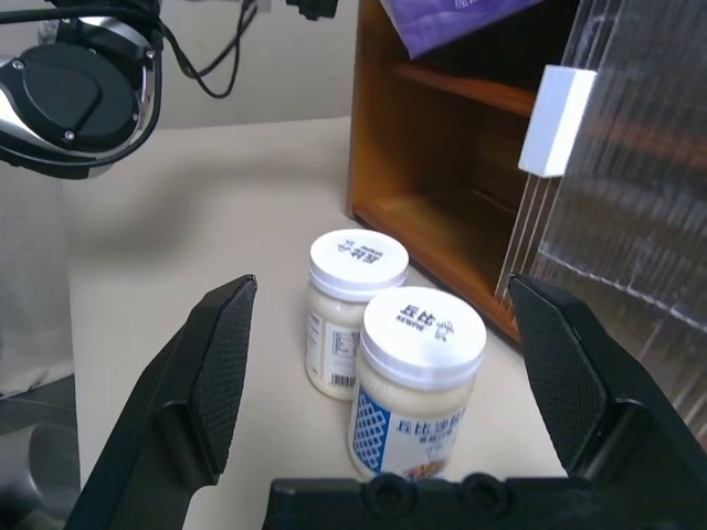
[request] How far off is the bottles at pixel (x=420, y=374) from whoever took this picture? Answer in centimeters.
[reply] 17.8
[request] The point at (x=78, y=136) or the point at (x=477, y=296): which one is farther away from the camera?
[reply] point at (x=477, y=296)
[request] Who is nearer to the camera, the point at (x=404, y=204) or the point at (x=235, y=334)?
[reply] point at (x=235, y=334)
[request] Is the distance from the camera to the point at (x=270, y=377) smaller than the distance from the camera to the point at (x=64, y=102)? Yes or no?
[reply] no
[request] camera to the point at (x=686, y=430) distance pls
Answer in centimeters.
[reply] 6.3
[request] I'd like to know the distance between the bottles at pixel (x=420, y=374) and the point at (x=686, y=430). Answer in centimeters.
[reply] 11.9
